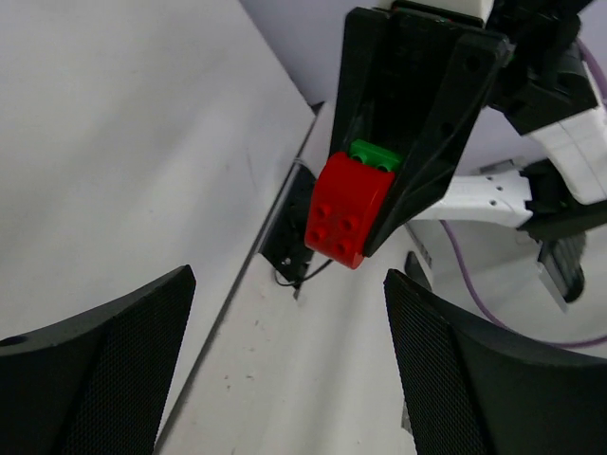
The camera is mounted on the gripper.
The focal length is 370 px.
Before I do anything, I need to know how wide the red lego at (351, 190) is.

1.4 inches

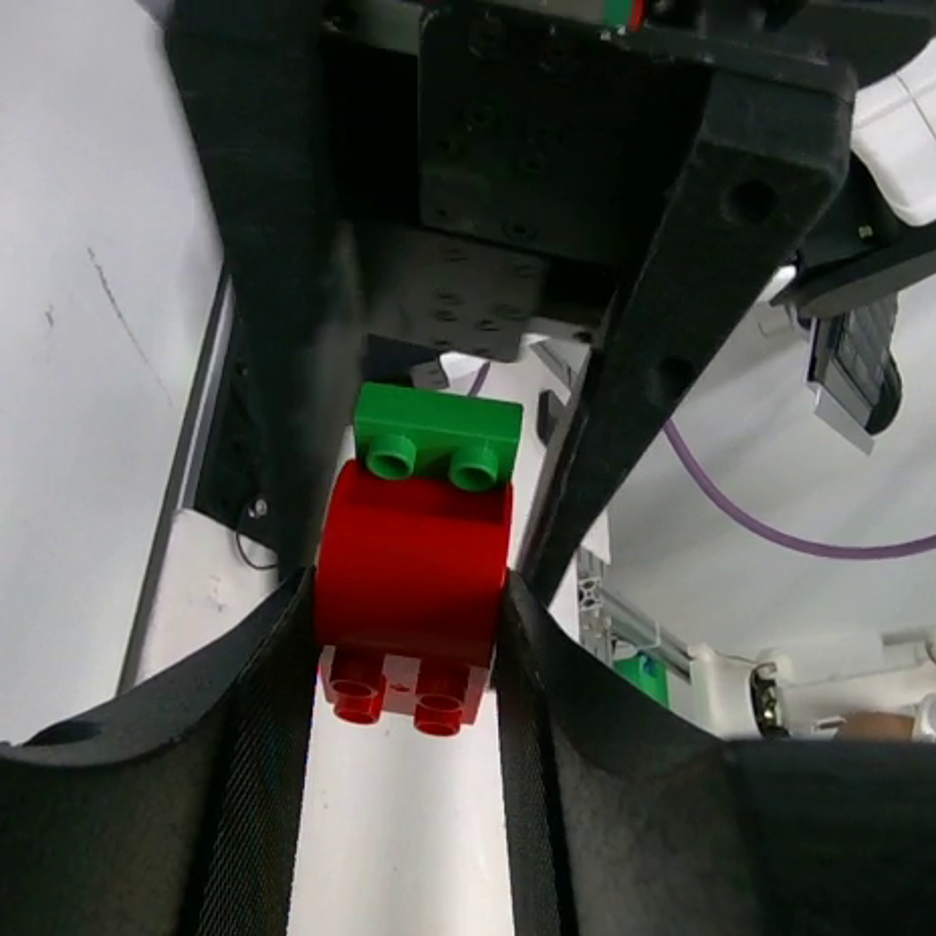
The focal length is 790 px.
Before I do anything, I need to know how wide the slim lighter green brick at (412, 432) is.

0.6 inches

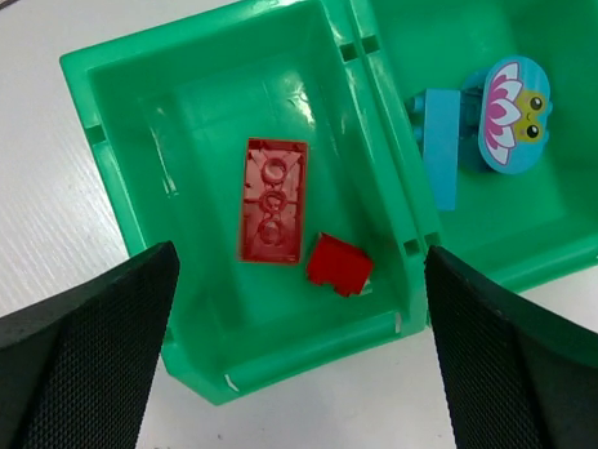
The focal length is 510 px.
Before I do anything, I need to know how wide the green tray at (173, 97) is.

4.6 inches

